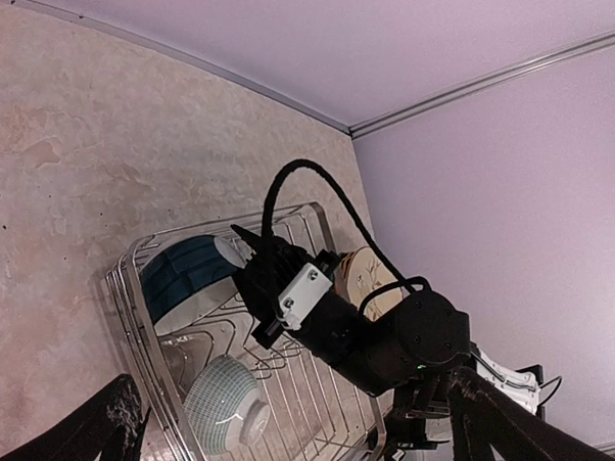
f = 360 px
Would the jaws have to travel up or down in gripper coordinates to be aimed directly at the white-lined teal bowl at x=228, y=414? Down.
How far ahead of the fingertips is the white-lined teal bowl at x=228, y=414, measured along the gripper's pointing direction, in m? 0.116 m.
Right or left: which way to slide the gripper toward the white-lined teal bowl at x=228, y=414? Left.
